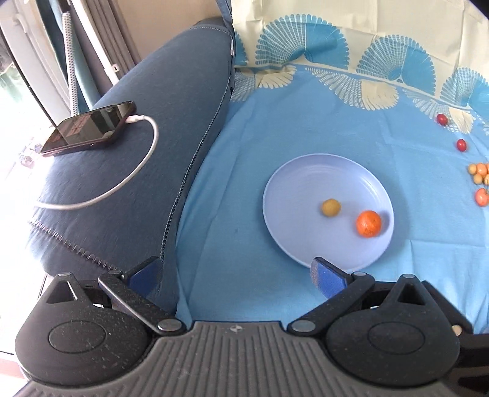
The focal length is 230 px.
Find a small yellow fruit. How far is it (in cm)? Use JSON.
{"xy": [330, 208], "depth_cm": 30.8}
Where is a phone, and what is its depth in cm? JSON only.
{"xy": [88, 129], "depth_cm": 23.8}
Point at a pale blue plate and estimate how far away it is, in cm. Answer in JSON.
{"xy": [284, 189], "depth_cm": 34.0}
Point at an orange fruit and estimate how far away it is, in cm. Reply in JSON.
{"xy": [368, 223], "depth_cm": 27.5}
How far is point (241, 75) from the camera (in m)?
0.553
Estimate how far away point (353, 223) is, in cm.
30.2
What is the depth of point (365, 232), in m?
0.278
